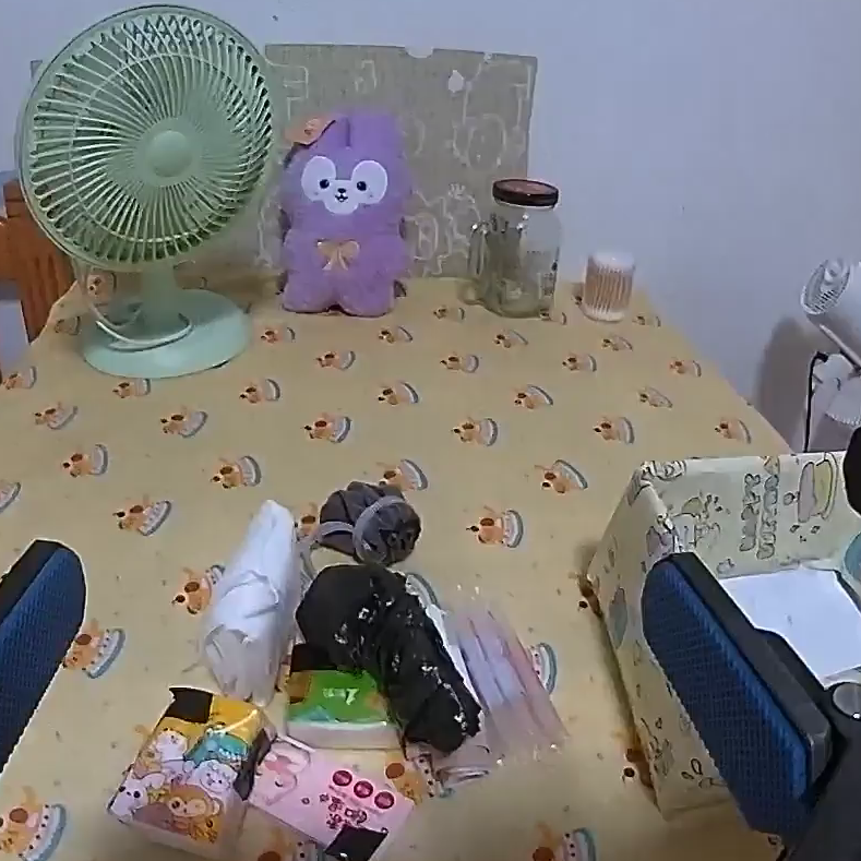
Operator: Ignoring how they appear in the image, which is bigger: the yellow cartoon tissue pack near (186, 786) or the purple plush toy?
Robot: the purple plush toy
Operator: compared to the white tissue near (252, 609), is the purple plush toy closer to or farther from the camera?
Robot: farther
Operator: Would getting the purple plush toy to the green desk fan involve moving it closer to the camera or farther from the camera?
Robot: closer
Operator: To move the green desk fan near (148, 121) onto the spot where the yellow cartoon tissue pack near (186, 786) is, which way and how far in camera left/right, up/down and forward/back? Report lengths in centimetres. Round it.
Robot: right 8 cm / down 35 cm / back 23 cm
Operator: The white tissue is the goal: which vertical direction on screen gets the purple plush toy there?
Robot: down
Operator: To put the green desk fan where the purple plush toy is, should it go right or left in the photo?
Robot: right
